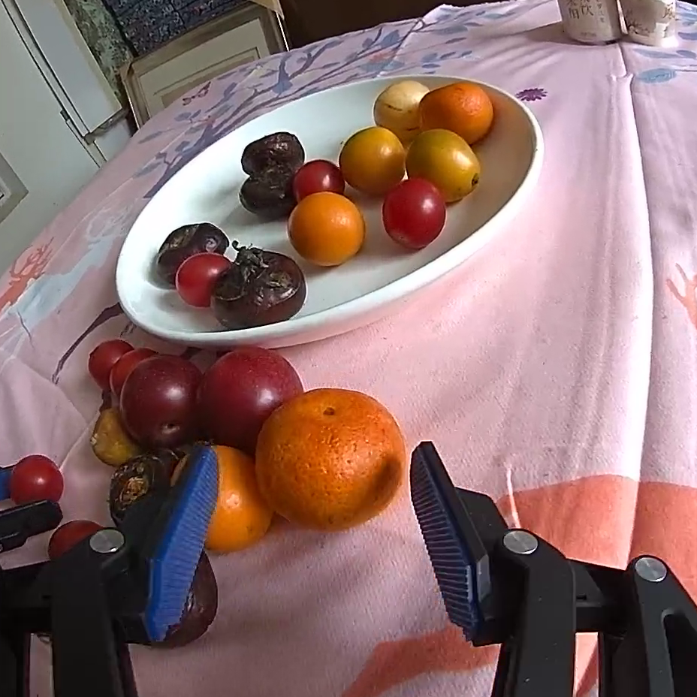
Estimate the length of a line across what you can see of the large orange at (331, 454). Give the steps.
True size ~ 4.3 cm
Opposite edges: (319, 530), (342, 389)
Size in the image = sqrt((342 - 319)**2 + (530 - 389)**2) = 143 px
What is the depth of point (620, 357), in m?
0.14
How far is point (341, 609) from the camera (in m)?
0.12
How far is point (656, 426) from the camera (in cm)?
11.9
